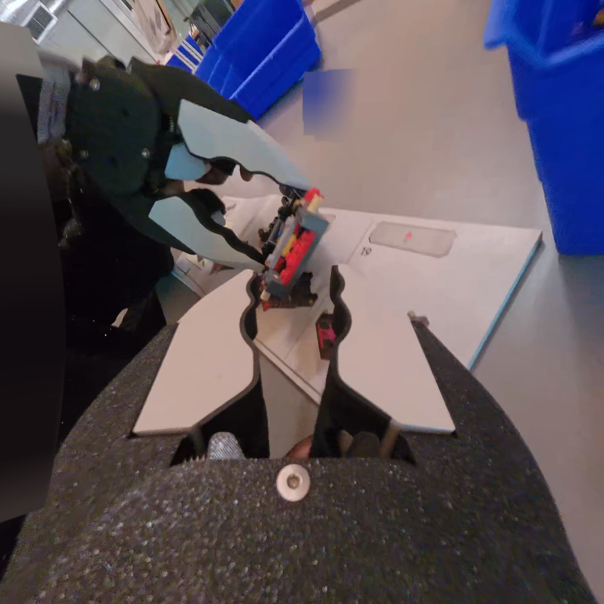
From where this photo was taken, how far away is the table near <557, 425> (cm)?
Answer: around 10.2 cm
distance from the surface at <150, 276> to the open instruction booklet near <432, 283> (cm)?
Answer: around 33.4 cm
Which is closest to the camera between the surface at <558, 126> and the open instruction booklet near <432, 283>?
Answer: the surface at <558, 126>
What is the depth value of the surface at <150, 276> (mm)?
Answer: around 352 mm
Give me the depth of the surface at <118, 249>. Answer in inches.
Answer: around 11.9 in
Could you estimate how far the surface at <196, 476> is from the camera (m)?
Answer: around 0.052 m
